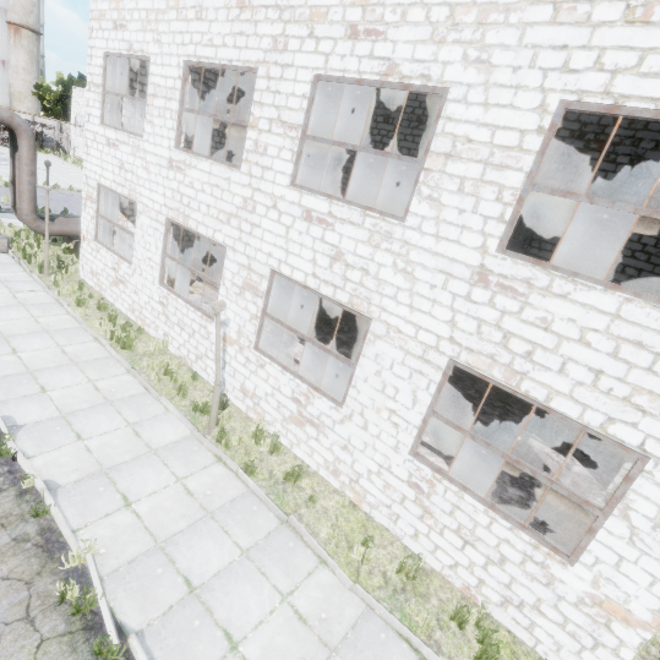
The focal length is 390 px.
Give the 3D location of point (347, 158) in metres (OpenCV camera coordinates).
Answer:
(0.76, -7.89, 17.99)

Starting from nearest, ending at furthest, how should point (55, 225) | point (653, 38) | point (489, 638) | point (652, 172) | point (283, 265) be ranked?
point (653, 38)
point (489, 638)
point (283, 265)
point (652, 172)
point (55, 225)

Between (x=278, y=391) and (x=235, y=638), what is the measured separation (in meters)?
4.84

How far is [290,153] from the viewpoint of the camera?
8.19 meters

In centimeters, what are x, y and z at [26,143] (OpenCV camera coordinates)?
(-1169, -716, 1457)

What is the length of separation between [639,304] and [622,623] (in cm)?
460

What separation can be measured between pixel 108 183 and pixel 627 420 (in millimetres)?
15096

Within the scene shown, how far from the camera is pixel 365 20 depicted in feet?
22.4

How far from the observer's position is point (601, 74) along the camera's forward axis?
5074mm

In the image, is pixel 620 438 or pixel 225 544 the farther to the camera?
pixel 225 544

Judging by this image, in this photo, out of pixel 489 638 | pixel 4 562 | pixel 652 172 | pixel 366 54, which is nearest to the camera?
pixel 4 562

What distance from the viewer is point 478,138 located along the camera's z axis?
6025 millimetres

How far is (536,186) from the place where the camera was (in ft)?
18.7

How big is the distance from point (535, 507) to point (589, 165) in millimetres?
10605

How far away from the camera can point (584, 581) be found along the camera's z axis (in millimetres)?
6034

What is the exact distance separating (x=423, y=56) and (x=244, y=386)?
26.0ft

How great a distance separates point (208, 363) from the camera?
35.9 ft

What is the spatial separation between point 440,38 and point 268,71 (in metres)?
3.79

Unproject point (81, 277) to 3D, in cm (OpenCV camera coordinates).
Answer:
(-996, -211, 1528)

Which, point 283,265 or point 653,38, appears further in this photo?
point 283,265

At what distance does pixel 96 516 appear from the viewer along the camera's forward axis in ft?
21.4

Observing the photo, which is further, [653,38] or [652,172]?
[652,172]

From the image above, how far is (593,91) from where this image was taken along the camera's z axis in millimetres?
5147
